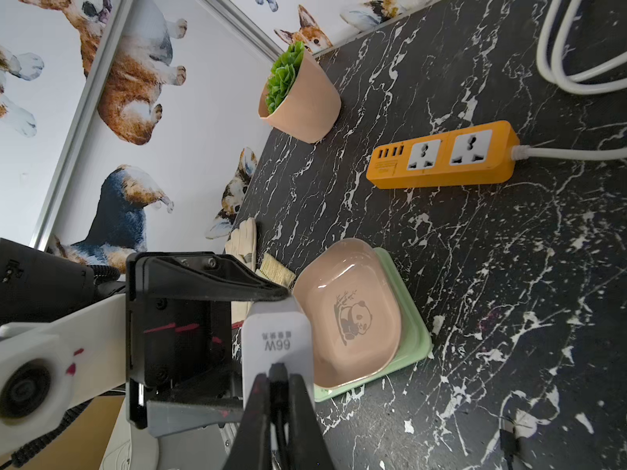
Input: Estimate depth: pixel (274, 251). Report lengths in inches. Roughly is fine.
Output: Looks like 22 in.
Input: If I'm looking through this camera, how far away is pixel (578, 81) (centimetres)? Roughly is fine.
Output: I'd say 27 cm.
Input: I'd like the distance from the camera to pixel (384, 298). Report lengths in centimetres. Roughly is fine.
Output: It's 30 cm away.
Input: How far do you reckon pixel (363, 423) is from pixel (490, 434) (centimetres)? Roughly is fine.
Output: The distance is about 13 cm.
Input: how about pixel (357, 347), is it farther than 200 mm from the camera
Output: yes
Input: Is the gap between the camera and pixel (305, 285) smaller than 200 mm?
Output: no
